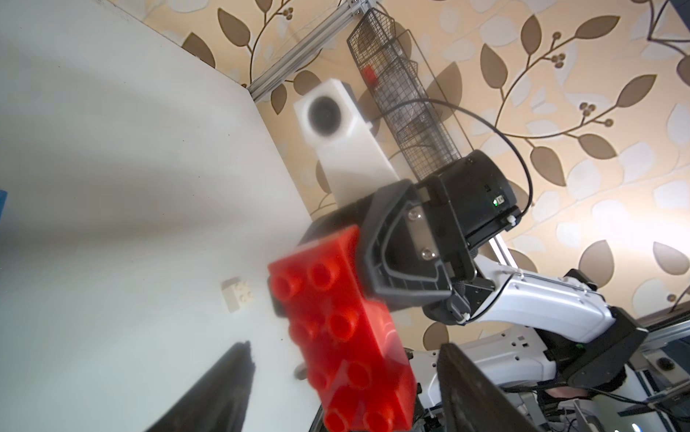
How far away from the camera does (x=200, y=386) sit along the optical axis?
0.071m

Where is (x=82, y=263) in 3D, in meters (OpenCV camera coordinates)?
(-0.235, 0.040, 0.220)

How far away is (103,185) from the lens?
0.863 ft

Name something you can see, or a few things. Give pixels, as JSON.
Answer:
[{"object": "red lego brick", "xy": [337, 332]}]

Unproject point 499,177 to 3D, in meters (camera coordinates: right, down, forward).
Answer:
(0.127, -0.030, 0.200)

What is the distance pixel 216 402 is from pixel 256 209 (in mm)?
445

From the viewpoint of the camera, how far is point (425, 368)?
0.373 meters

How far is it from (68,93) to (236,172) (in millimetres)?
236

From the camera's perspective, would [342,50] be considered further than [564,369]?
Yes

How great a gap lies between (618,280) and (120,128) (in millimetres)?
1007

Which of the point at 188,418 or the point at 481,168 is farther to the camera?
the point at 481,168

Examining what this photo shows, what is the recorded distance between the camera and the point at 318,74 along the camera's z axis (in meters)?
0.729

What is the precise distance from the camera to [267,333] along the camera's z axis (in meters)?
0.370

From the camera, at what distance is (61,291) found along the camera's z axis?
200mm

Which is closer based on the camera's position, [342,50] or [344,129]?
[344,129]

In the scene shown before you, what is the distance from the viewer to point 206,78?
54.6 centimetres

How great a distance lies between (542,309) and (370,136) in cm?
27.0

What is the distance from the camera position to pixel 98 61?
0.328 meters
